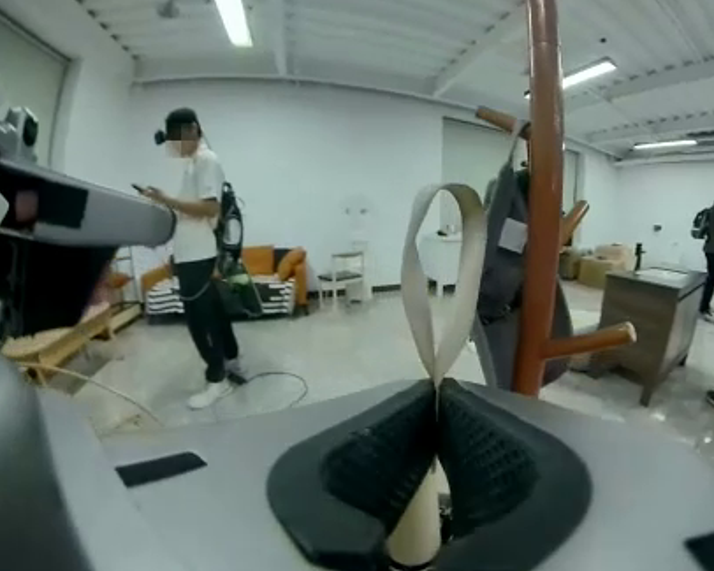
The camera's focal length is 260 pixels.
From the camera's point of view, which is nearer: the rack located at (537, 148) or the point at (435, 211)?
The rack located at (537, 148)
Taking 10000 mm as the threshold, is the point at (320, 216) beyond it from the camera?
No
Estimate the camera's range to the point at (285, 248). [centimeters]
393.3 cm
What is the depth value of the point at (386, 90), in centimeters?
339.4 cm
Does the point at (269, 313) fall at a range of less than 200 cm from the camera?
No
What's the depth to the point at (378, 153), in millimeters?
3845 mm
